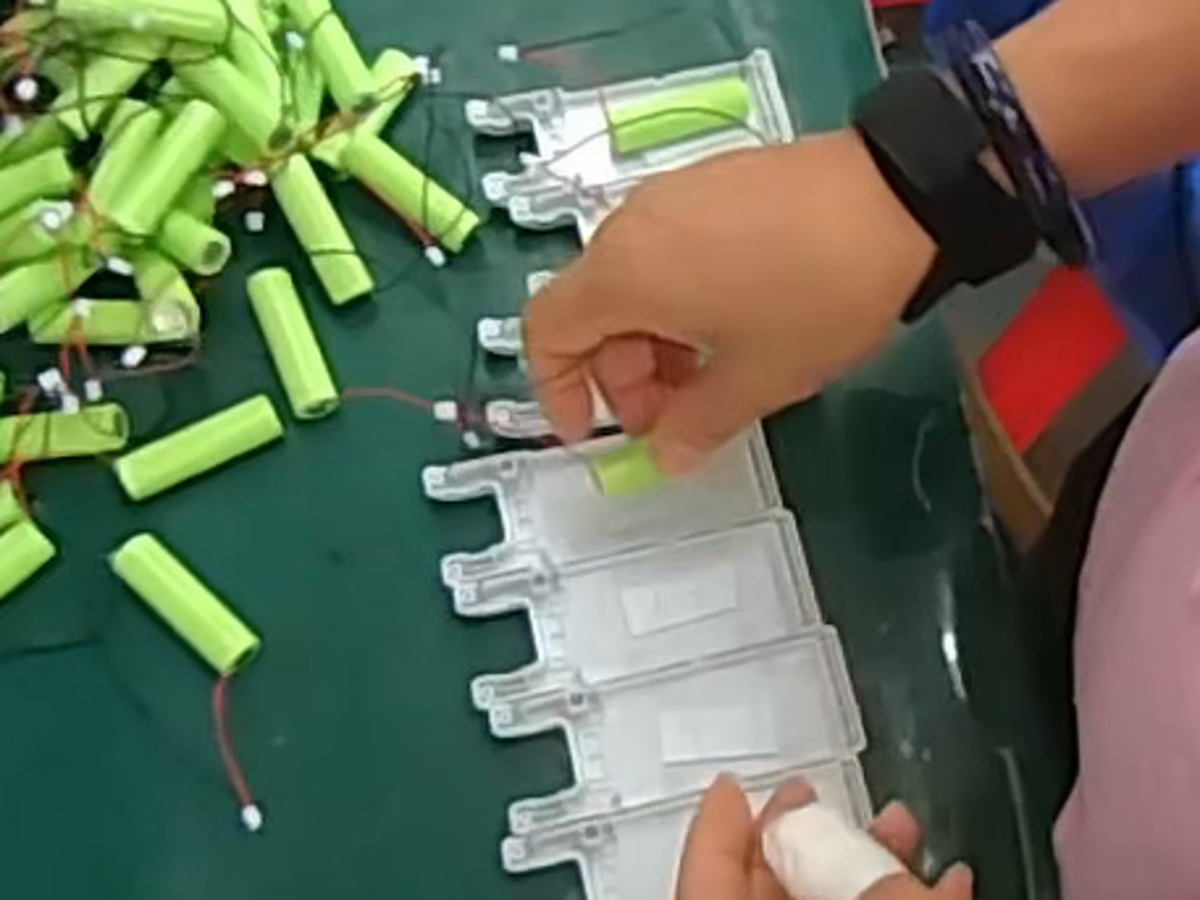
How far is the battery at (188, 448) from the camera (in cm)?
47.9
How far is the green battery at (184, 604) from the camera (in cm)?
46.1
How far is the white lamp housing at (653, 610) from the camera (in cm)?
47.2
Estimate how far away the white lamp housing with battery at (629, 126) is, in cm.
53.3
